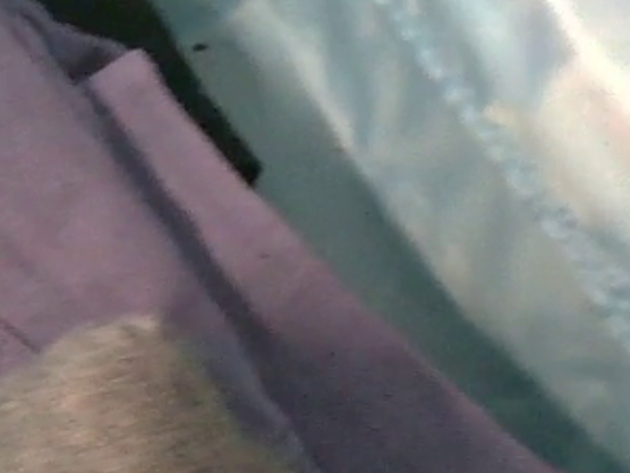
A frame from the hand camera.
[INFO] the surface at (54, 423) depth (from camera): 14.5 cm
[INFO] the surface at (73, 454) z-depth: 14.1 cm
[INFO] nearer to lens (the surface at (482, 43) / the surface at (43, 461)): The surface at (43, 461)
